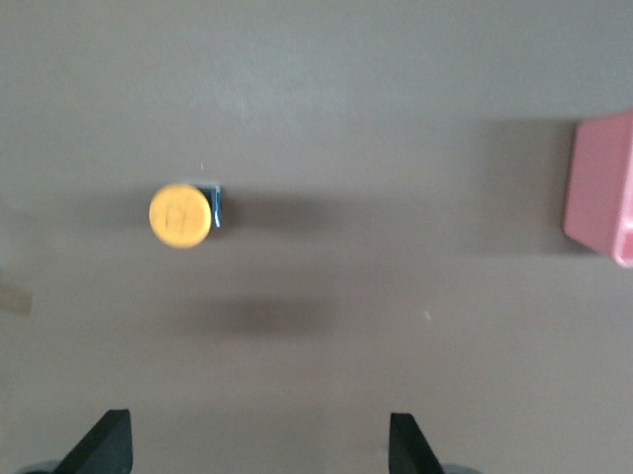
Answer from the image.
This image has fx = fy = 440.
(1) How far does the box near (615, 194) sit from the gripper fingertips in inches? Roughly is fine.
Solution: 12 inches.
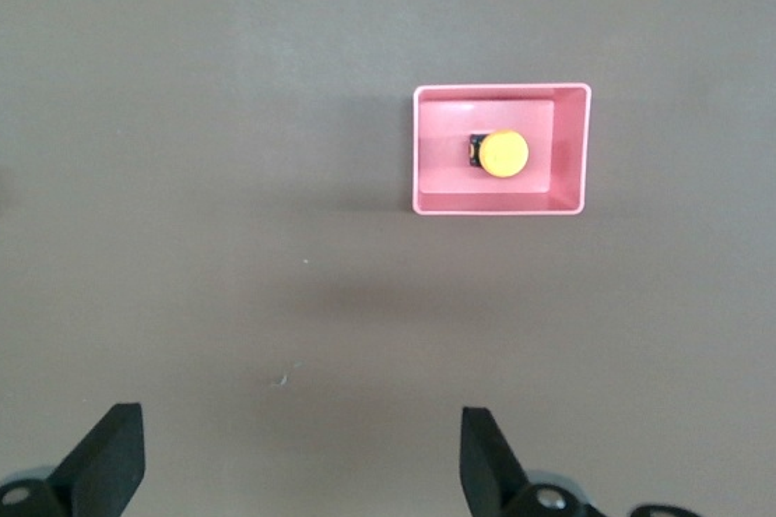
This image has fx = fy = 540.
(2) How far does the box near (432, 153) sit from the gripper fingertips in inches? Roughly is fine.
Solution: 16 inches.
